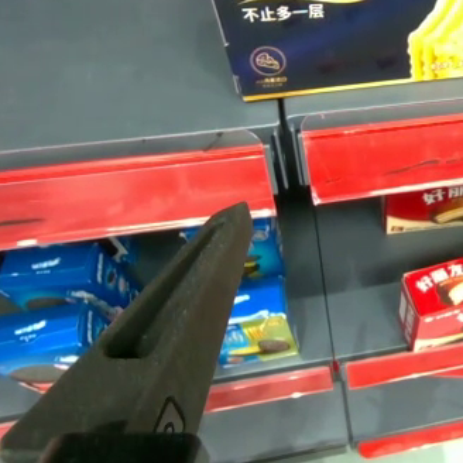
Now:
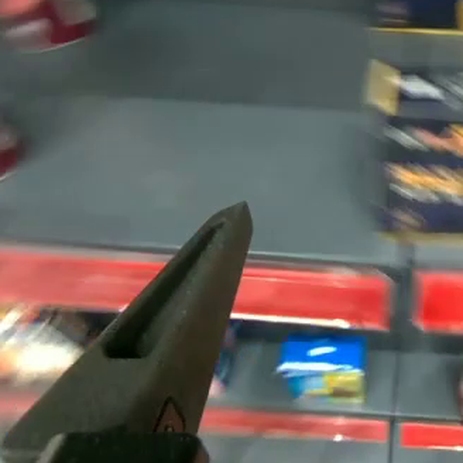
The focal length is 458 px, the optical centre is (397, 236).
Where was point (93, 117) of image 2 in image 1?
out of view
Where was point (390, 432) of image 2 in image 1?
[335, 377]
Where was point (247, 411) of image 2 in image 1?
hidden
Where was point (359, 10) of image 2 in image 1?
out of view
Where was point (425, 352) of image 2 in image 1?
[356, 287]
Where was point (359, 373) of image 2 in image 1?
[279, 315]
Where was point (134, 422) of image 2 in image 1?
on the gripper
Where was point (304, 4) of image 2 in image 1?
out of view
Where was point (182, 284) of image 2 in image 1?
on the gripper
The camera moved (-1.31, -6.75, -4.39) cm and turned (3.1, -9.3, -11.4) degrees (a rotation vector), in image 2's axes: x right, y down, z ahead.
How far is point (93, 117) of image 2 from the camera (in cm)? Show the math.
Match in image 1: out of view, so can't triangulate
Depth by eye ≈ 36.6 cm
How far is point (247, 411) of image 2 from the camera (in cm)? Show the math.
Match in image 1: hidden, so can't triangulate
Depth by eye ≈ 61.4 cm
